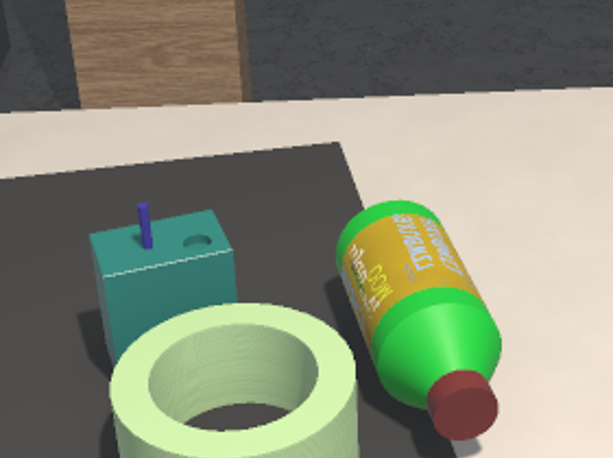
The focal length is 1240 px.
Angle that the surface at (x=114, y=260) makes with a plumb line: 90 deg
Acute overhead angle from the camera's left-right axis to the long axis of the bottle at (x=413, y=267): 79 deg
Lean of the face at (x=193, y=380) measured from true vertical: 0 deg
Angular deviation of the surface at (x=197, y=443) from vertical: 90 deg
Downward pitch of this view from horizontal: 32 deg
